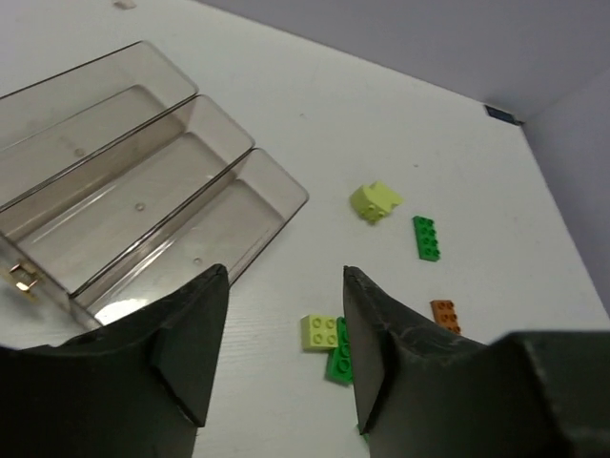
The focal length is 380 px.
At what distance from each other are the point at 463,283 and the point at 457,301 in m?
0.035

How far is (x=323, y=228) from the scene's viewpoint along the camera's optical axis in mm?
463

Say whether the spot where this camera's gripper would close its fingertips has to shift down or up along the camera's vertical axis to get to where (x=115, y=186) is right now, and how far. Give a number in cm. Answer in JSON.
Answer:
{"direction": "up", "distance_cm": 6.2}

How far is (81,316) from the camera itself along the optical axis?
279 mm

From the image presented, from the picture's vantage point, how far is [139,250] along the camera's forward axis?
344mm

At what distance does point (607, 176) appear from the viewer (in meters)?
0.749

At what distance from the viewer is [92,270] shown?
32.6 cm

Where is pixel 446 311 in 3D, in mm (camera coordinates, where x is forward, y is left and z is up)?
(488, -195, -103)

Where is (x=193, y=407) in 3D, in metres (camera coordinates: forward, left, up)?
(0.101, 0.029, -0.048)

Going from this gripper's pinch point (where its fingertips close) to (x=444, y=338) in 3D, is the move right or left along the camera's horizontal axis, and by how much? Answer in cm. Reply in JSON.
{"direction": "right", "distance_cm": 3.6}

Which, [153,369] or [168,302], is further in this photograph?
[168,302]

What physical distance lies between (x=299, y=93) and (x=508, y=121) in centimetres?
55.1

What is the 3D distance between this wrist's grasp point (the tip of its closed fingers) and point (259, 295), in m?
0.247

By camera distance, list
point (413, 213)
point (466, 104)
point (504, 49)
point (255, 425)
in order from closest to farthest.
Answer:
point (255, 425) < point (413, 213) < point (504, 49) < point (466, 104)

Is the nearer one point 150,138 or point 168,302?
point 168,302

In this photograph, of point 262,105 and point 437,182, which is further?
point 437,182

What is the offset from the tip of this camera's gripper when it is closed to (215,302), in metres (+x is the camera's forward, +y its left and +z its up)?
(-0.021, 0.023, -0.007)

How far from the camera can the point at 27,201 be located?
0.922ft

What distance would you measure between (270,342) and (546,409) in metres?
0.357

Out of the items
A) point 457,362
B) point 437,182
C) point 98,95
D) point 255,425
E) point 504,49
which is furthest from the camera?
point 504,49

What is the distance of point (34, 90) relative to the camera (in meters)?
0.315

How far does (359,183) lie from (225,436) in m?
0.352

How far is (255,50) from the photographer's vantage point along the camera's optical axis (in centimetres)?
54.2

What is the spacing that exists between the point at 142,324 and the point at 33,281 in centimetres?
23.7

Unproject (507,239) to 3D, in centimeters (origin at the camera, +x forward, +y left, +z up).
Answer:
(63.8, -36.0, -1.1)

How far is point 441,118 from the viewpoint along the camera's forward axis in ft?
2.302

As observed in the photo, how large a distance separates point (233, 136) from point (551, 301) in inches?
22.93
